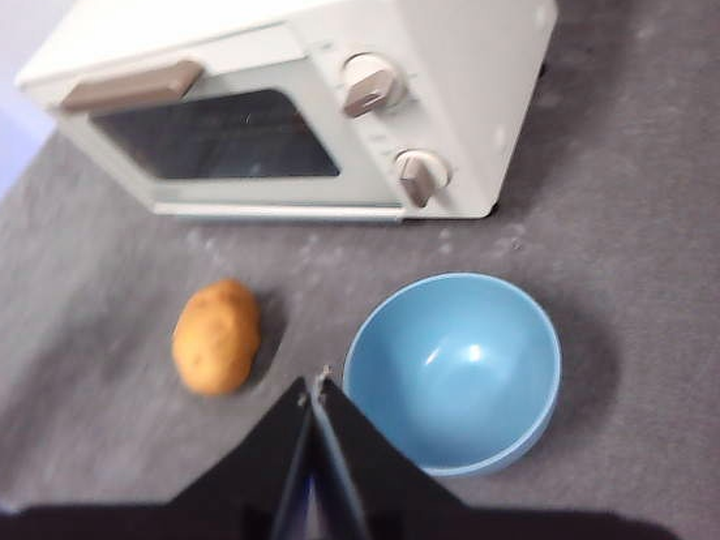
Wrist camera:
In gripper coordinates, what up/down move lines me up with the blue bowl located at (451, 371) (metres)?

down by 0.120 m

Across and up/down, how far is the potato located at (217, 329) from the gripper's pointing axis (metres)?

left by 0.070 m, down by 0.119 m

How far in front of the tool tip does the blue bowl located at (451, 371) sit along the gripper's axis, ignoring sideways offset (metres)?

about 0.215 m

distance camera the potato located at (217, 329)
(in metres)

about 0.433 m

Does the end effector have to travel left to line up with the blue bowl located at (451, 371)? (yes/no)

no

